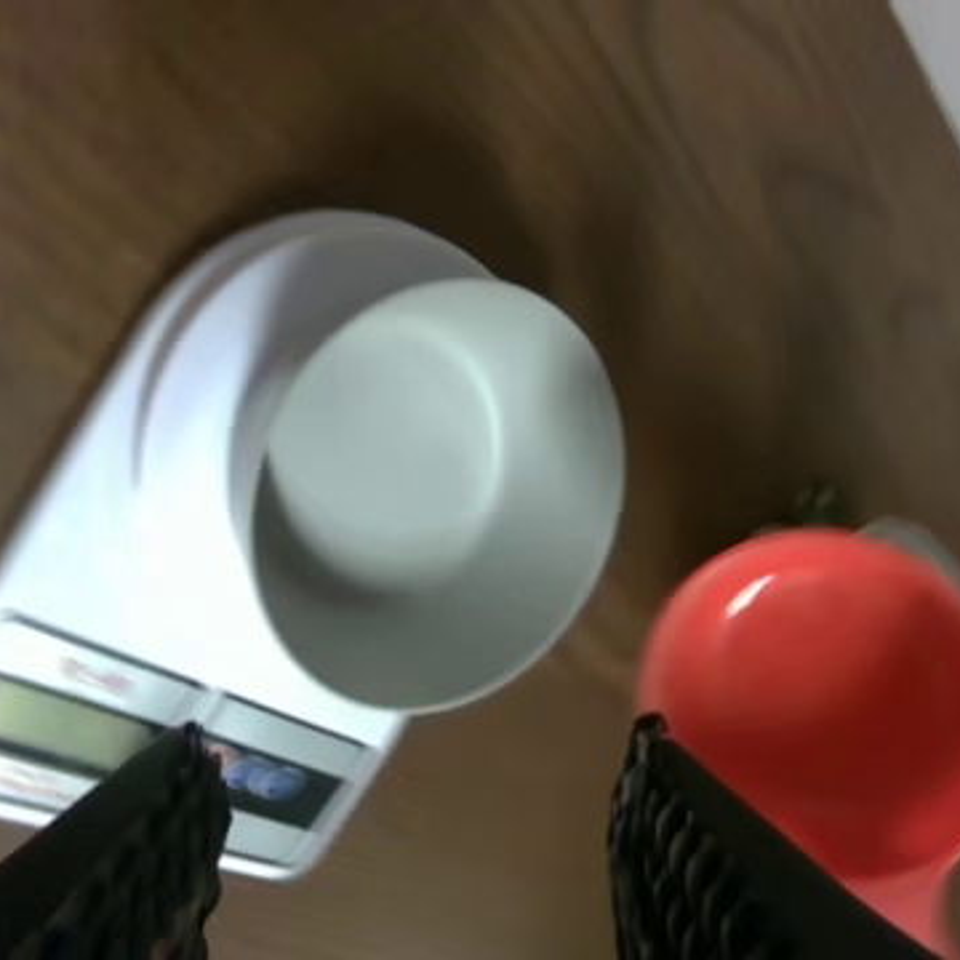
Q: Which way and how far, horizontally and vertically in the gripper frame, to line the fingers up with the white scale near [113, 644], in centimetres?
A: left: 9.1 centimetres, down: 8.3 centimetres
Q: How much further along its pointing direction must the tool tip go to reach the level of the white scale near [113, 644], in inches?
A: around 5.4 inches
